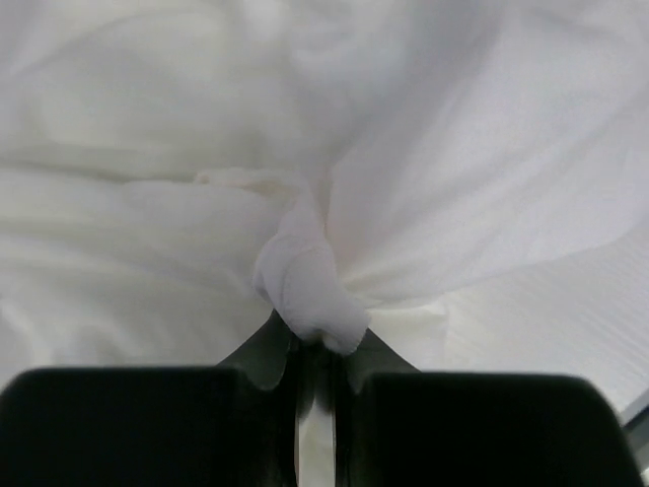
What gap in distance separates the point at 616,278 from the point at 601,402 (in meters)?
0.199

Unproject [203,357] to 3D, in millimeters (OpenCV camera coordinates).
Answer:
(-64, 57, 205)

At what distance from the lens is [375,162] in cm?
18.3

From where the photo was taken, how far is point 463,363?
21.3 cm

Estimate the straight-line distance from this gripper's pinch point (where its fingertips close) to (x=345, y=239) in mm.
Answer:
42

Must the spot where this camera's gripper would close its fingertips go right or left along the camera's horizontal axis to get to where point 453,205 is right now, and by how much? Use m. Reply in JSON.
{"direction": "right", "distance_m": 0.060}

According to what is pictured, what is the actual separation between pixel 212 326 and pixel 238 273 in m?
0.034

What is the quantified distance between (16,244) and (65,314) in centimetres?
4.3

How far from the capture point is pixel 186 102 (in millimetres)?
193

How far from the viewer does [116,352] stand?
0.205m

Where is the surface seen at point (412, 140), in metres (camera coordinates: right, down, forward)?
(0.039, -0.049, 0.180)

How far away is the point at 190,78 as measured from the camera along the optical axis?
0.190 metres

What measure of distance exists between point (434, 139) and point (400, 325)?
9.2cm

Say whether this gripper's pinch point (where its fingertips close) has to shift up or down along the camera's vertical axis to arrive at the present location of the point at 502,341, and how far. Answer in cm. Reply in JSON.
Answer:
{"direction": "down", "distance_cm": 3.0}

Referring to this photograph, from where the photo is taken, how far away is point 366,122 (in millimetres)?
189

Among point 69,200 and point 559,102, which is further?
point 69,200

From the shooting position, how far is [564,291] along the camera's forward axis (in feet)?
0.646

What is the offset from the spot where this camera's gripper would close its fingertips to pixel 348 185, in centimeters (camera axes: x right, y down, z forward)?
(1.2, -4.8, 3.6)

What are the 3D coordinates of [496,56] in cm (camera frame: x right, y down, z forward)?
(7.5, -8.4, 17.3)

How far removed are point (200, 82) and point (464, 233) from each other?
146 mm

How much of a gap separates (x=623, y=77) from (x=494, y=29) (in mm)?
61

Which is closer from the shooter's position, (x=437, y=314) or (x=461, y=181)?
(x=461, y=181)

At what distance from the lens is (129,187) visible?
0.643 ft

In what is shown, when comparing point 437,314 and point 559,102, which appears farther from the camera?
point 437,314

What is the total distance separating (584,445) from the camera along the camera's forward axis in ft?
0.099
